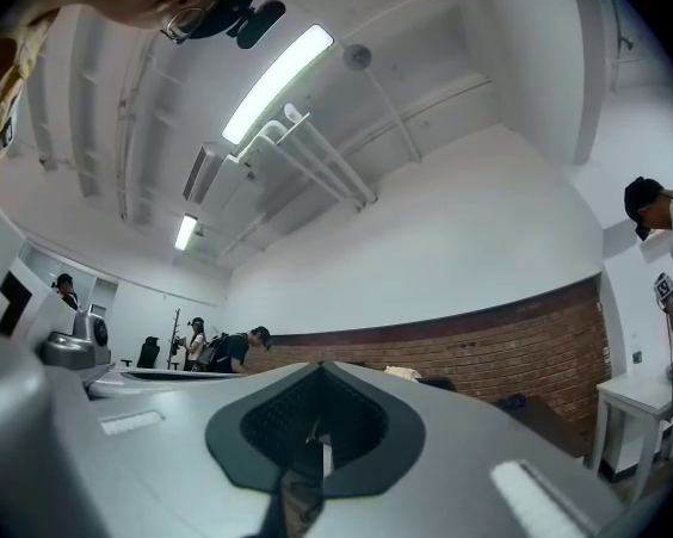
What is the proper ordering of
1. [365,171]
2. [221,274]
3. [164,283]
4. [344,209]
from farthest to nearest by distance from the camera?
[221,274]
[164,283]
[344,209]
[365,171]

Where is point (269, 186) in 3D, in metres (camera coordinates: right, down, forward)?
(-0.910, -1.138, 2.258)

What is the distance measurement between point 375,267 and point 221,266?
4.118m

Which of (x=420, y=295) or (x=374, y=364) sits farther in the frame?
(x=374, y=364)

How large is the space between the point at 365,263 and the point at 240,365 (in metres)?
1.625

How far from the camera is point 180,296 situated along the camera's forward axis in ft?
10.722

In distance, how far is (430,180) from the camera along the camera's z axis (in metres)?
1.638

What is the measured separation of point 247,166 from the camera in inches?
59.87

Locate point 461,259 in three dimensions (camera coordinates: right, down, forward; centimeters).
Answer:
(97.0, -7.9, 126.4)

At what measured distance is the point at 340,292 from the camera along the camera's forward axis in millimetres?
1916

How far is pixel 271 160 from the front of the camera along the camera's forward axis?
6.294ft

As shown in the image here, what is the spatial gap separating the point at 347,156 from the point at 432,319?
1827 millimetres

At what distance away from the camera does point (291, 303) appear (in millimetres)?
2385

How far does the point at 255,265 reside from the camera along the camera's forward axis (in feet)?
11.571

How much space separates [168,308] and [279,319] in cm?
294.5

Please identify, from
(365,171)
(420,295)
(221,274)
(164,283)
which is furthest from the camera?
(221,274)

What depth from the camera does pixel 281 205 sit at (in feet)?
8.114

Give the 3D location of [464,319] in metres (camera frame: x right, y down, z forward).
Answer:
(0.994, 0.377, 1.213)

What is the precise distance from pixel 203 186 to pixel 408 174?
2.336 m

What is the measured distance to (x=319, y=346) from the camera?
2.017m

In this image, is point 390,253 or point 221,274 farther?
point 221,274

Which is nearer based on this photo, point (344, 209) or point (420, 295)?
point (420, 295)

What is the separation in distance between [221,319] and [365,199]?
418.9cm
